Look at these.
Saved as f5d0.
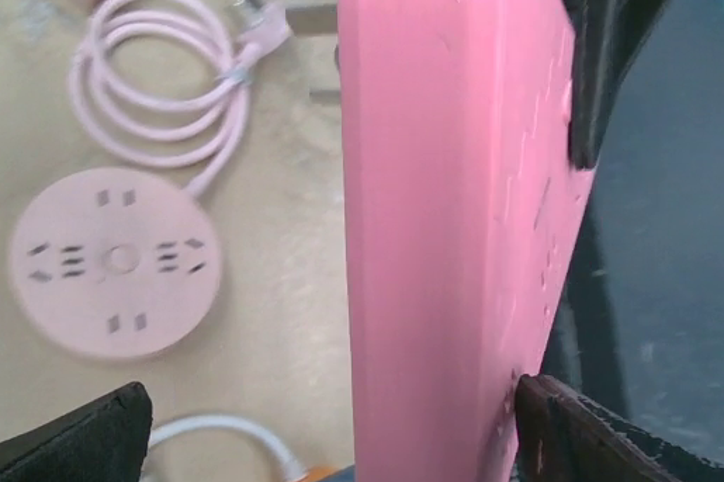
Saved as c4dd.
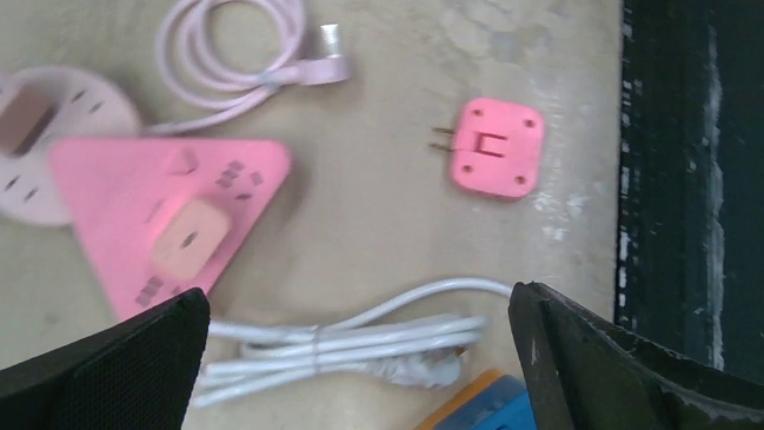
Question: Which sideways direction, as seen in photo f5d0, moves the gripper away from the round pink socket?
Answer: right

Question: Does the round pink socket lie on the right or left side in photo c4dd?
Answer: left

